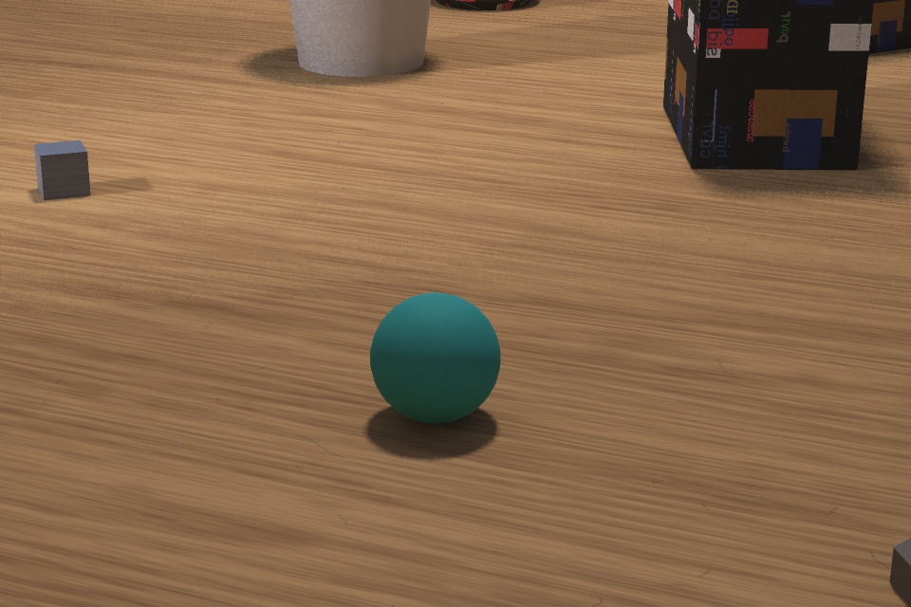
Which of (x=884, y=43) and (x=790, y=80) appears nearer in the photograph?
(x=790, y=80)

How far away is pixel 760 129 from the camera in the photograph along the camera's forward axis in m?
0.619

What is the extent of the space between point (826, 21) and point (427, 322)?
0.914 ft

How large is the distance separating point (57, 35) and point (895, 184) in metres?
0.460

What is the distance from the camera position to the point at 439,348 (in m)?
0.390

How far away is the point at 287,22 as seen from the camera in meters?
0.893

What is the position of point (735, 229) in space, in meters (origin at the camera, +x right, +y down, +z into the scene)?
(0.096, -0.026, 0.557)

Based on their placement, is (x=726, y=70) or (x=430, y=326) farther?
(x=726, y=70)

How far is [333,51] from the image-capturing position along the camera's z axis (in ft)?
2.513

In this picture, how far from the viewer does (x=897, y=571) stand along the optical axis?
0.333 metres

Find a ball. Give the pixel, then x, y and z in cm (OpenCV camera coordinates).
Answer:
[435, 358], at (-0.5, 1.3, 39.0)

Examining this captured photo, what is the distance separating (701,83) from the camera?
2.011 feet

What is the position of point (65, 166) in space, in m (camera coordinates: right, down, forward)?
(-0.139, -0.049, 0.582)

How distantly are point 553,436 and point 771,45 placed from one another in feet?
0.854

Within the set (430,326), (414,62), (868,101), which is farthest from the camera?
(414,62)

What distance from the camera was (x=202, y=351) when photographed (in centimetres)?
45.2

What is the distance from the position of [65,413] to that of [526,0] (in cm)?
57.5

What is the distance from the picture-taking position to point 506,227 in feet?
1.828
